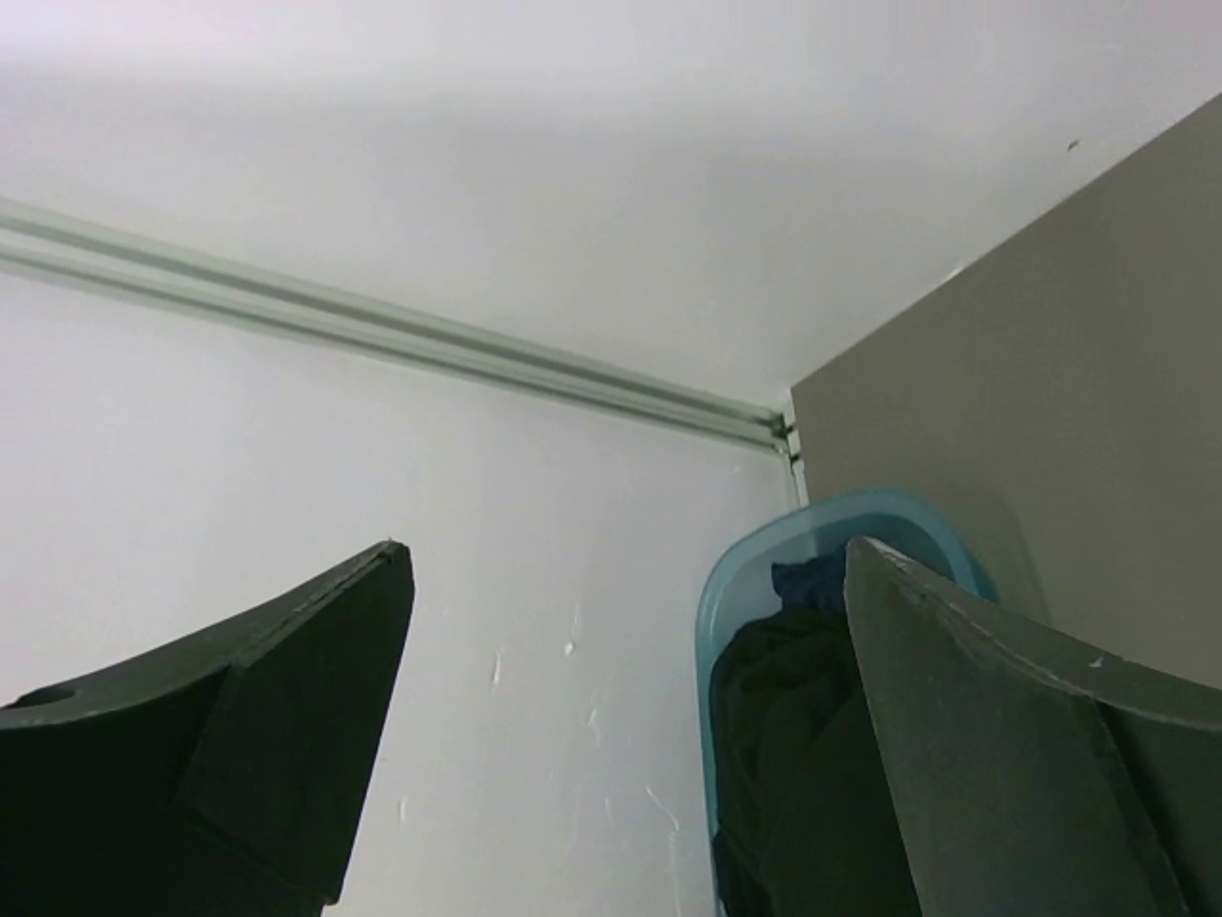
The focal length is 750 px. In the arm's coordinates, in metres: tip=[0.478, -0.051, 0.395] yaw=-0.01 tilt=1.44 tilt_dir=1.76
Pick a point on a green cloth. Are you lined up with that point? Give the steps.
Green cloth: pixel (808, 845)
Where the gripper would land if lowered straight down: right of the image
Gap right in the image: about -0.227 m
Gap up in the image: about -0.057 m
Image right, in the arm's axes = (cos(yaw), sin(yaw)) = (cos(-0.01), sin(-0.01)) = (1.000, -0.010)
Image up, in the arm's axes = (-sin(yaw), cos(yaw)) = (0.010, 1.000)
Move = gap right * image right + gap up * image up = -0.227 * (1.000, -0.010) + (-0.057) * (0.010, 1.000) = (-0.228, -0.055) m
Target = tip + move = (0.478, -0.051) + (-0.228, -0.055) = (0.250, -0.106) m
Length of the move = sqrt((-0.228)^2 + (-0.055)^2) = 0.235 m
Lined up (within 0.02 m)? 0.235 >= 0.02, so no
